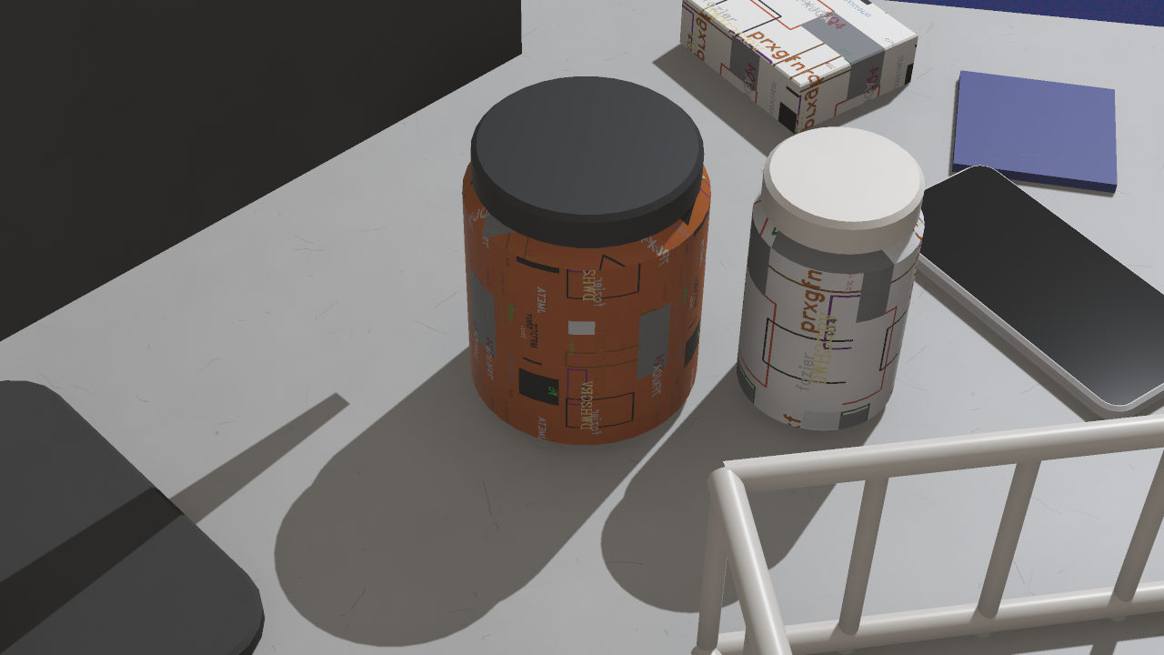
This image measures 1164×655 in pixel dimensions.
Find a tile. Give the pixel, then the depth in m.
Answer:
[1037, 130], 0.803 m

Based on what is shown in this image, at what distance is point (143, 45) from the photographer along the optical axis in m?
0.531

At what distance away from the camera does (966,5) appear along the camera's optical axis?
2.403 m

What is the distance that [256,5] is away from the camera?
556mm

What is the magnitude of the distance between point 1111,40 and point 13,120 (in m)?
0.556

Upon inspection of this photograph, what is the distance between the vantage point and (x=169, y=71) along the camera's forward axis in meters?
0.544

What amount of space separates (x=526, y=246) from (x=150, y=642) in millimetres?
183

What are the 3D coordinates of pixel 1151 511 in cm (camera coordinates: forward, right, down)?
(57.2, 18.4, 6.0)

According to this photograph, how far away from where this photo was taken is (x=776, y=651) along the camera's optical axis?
481 mm

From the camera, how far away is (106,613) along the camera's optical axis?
0.598 metres

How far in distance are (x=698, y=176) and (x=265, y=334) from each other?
0.663ft

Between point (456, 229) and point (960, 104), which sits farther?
point (960, 104)

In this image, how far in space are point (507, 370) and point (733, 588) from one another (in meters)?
0.113

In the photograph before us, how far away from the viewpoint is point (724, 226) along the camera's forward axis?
76.0 cm

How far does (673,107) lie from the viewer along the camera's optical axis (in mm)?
631

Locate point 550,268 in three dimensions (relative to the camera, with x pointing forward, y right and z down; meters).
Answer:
(0.601, -0.011, -0.020)

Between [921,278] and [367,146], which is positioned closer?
[921,278]
